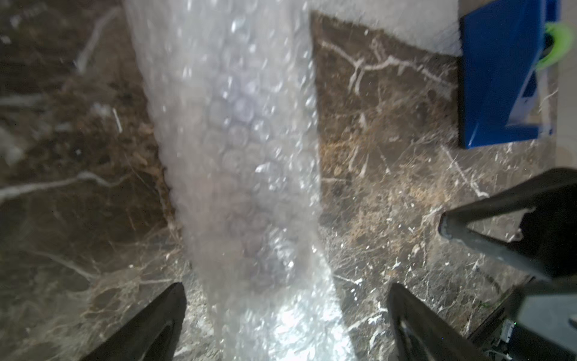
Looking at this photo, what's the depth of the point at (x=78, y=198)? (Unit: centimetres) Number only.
11.4
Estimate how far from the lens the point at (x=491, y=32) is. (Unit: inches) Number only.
8.8
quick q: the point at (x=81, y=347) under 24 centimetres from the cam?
yes
